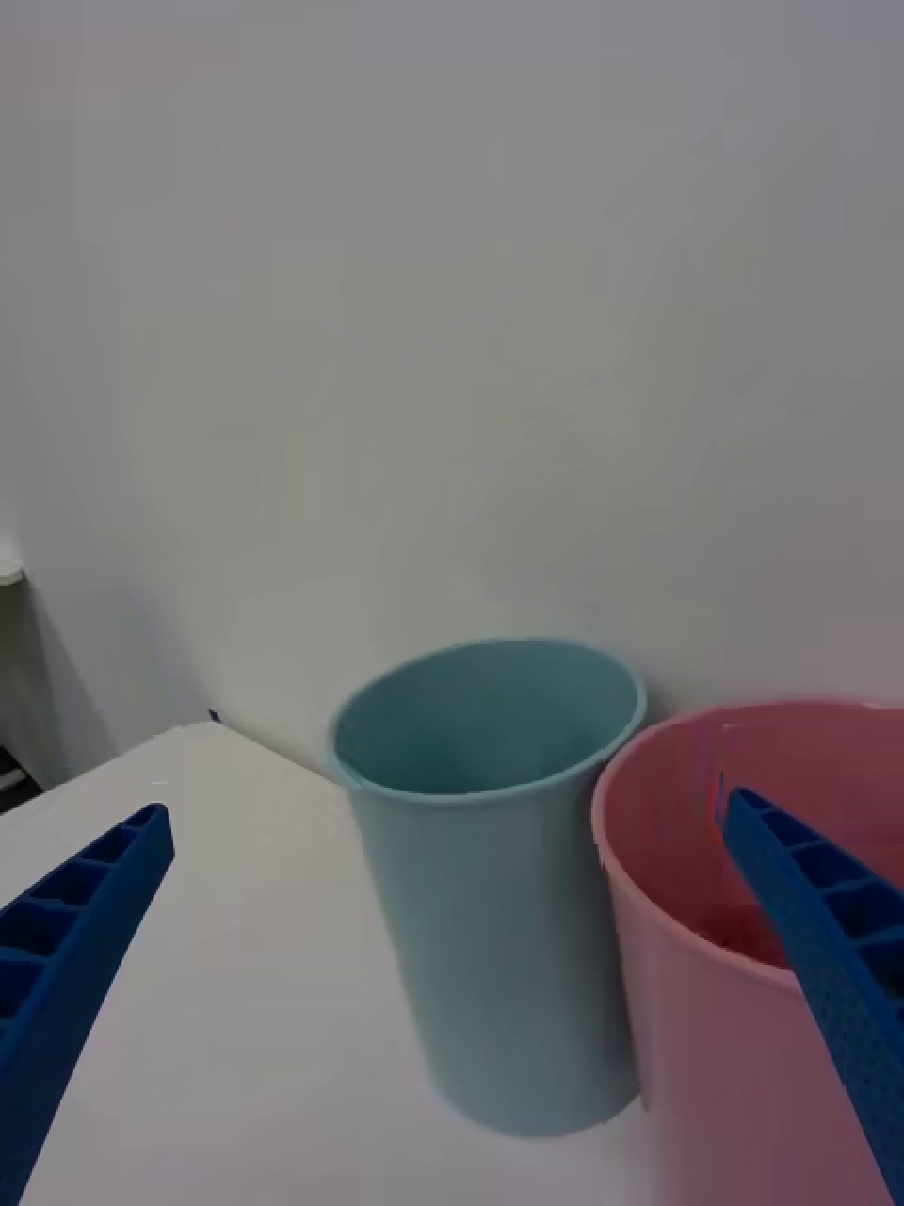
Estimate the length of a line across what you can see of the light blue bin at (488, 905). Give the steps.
Physical size ≈ 26.6 cm
Opposite edges: (478, 1124), (490, 642)
Size in the image = √((490 - 478)² + (1124 - 642)²) = 482 px
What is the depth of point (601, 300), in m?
0.362
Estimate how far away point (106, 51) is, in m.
0.600
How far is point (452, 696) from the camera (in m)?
0.454
